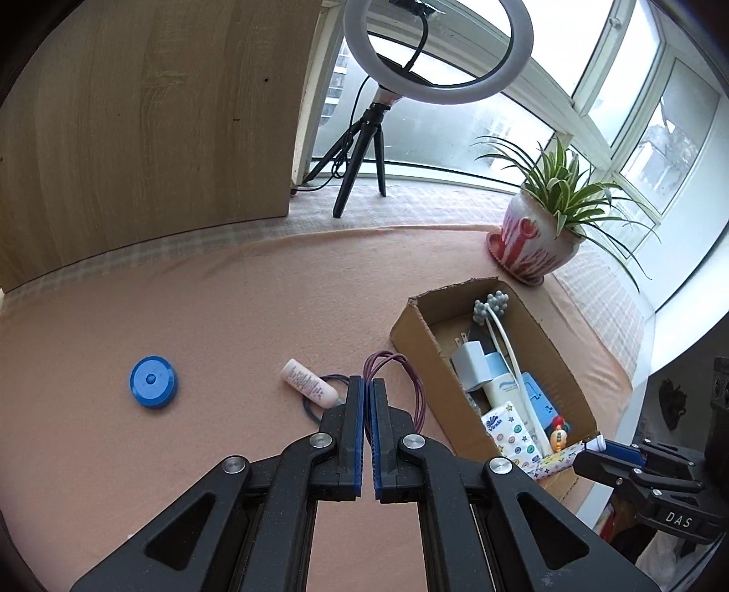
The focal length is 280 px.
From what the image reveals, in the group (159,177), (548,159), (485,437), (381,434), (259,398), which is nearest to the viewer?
(381,434)

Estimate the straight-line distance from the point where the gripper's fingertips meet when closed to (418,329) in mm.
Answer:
136

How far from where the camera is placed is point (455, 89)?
0.298 m

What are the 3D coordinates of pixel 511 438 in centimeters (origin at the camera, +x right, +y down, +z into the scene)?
(13.5, 11.9, 21.6)

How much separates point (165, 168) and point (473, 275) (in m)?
0.478

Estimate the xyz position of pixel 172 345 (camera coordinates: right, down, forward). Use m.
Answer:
(-0.192, 0.034, 0.229)

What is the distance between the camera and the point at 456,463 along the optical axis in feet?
0.211

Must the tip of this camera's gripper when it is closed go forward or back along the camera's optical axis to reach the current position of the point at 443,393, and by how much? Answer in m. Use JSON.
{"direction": "forward", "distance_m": 0.112}

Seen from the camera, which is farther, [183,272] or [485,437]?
[183,272]

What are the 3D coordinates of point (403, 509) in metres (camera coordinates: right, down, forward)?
(0.032, 0.175, 0.200)

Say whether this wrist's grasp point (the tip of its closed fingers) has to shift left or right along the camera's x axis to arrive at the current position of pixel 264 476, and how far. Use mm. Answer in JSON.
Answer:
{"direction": "left", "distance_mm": 28}

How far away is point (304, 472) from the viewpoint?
0.198 feet

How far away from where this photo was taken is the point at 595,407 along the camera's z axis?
337mm

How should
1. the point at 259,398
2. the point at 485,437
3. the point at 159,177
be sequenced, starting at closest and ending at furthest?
1. the point at 485,437
2. the point at 259,398
3. the point at 159,177

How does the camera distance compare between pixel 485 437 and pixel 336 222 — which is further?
pixel 336 222

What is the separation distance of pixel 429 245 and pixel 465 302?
0.491 feet

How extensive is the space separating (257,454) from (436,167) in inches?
28.69

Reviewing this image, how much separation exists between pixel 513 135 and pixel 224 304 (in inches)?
35.09

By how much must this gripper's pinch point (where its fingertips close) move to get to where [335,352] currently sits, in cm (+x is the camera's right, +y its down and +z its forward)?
(-3.1, 0.8, 15.1)

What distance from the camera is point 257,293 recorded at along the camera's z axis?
296 millimetres

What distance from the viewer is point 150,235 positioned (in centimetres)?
29.0

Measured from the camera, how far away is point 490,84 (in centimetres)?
27.4

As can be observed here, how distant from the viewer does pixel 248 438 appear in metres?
0.204

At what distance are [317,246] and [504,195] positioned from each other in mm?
735

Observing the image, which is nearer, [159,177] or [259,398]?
[259,398]

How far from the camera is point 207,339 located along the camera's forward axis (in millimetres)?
246

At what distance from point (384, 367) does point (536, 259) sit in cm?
33.8
